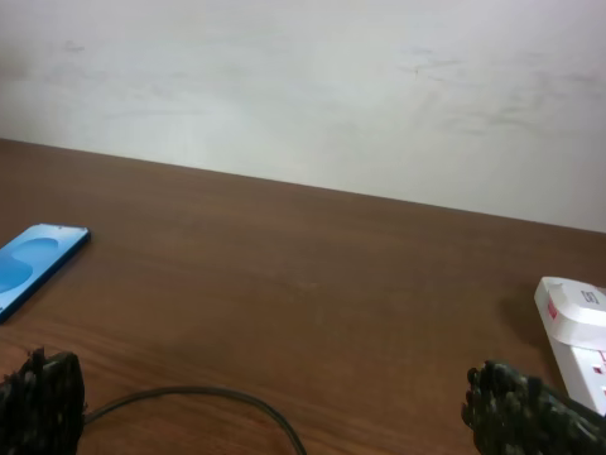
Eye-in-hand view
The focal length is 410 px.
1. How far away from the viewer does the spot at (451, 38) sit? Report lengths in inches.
20.3
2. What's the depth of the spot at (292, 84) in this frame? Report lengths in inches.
22.9
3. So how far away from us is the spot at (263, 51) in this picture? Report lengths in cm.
57.0
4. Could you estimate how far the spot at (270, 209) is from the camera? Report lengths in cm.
56.4
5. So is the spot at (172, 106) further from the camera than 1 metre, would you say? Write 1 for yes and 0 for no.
0
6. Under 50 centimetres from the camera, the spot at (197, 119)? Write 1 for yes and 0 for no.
0
